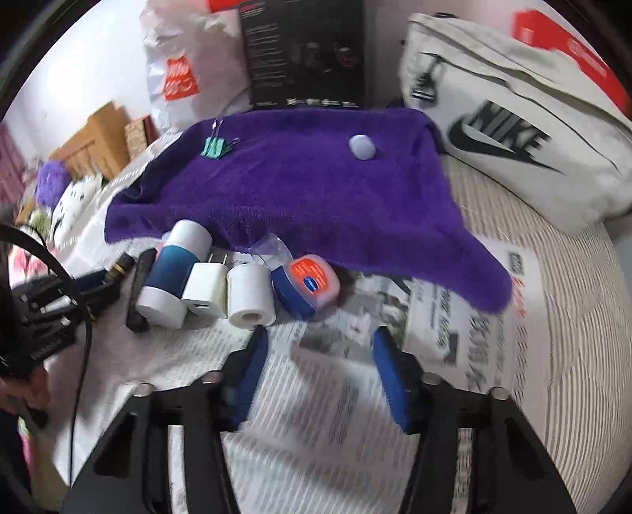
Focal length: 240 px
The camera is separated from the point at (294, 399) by 12.1 cm.
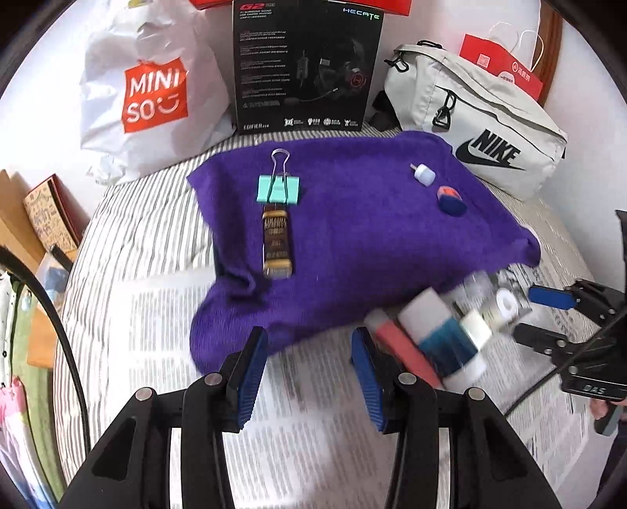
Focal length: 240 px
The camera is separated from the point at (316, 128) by 34.7 cm.
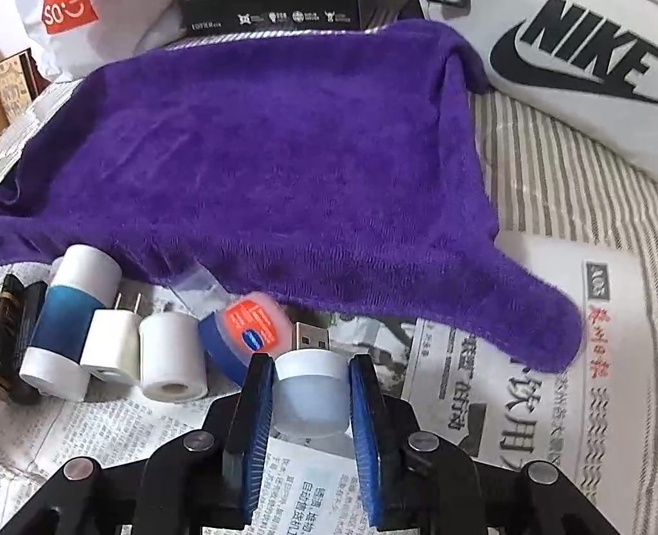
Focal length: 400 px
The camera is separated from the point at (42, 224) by 18.9 cm.
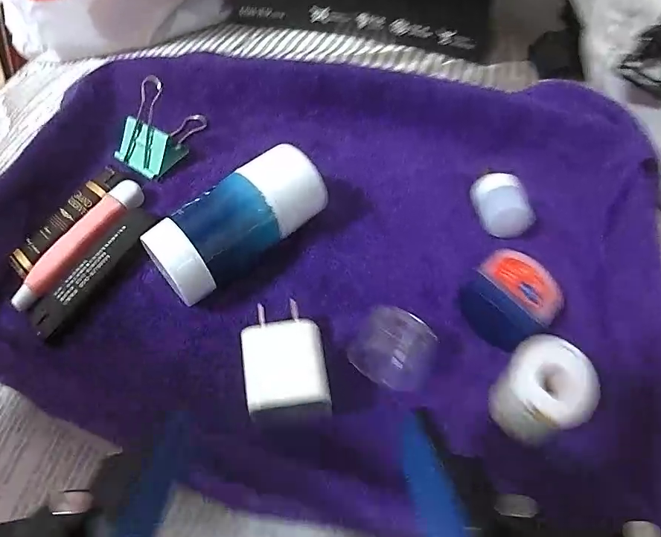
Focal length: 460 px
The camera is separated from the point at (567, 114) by 21.2 cm.
